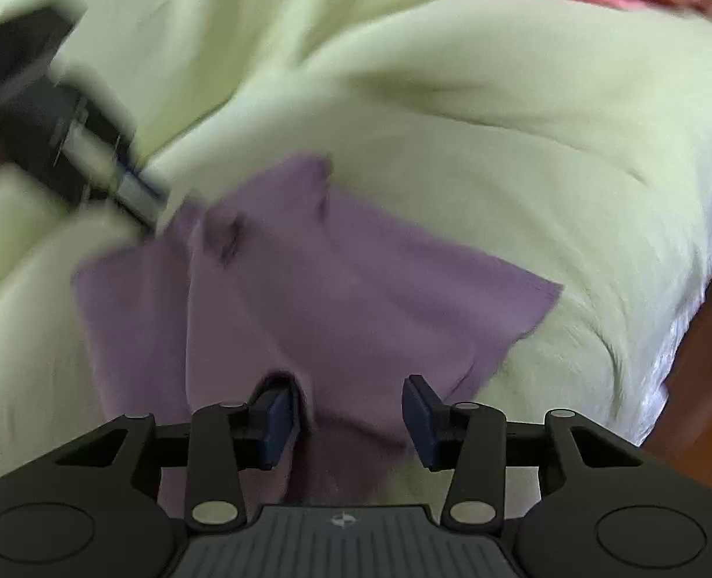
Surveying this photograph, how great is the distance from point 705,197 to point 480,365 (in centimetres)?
20.7

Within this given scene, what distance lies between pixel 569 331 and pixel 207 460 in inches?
6.88

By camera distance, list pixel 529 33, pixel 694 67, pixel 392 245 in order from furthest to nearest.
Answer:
pixel 529 33
pixel 694 67
pixel 392 245

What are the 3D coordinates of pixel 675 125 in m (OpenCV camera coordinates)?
(0.257, -0.133, 0.260)

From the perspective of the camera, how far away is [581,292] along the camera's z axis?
20.1 cm

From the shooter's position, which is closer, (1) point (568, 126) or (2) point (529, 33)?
(1) point (568, 126)

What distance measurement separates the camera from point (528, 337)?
19.0 cm

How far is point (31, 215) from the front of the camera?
1.320ft

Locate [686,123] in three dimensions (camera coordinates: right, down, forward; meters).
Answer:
(0.270, -0.137, 0.257)

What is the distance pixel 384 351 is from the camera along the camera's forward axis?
0.602 ft

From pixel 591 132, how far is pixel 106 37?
501mm

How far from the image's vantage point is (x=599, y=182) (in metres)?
0.249

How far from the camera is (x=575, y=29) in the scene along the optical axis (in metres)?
0.395

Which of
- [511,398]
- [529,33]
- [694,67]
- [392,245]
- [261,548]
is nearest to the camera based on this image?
[261,548]

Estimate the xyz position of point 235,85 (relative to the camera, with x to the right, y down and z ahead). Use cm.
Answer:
(-16.1, -27.4, 51.8)

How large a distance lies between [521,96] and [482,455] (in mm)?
360

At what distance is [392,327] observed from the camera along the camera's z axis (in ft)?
0.625

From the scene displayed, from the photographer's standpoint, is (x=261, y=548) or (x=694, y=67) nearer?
(x=261, y=548)

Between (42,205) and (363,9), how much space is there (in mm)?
501

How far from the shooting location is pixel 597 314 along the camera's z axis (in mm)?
190

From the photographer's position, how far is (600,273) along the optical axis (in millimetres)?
206

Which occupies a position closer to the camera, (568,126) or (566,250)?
(566,250)

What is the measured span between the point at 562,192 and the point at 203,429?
255mm
